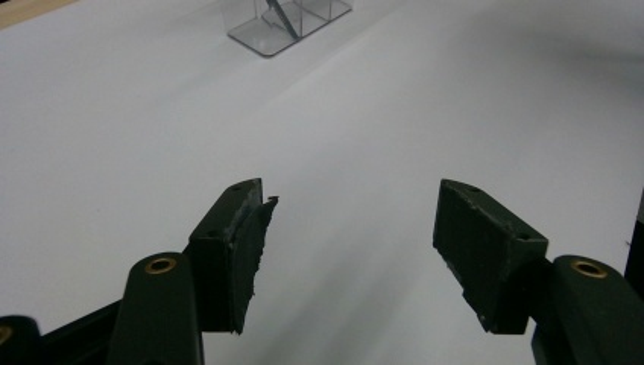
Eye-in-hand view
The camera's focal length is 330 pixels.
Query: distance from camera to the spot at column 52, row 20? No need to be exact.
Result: Approximately 31 centimeters.
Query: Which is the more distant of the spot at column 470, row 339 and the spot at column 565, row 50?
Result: The spot at column 565, row 50.
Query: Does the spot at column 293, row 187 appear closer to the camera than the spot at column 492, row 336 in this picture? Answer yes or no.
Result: No.
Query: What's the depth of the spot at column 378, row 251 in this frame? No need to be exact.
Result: Approximately 20 centimeters.
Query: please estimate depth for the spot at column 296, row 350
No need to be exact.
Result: Approximately 16 centimeters.
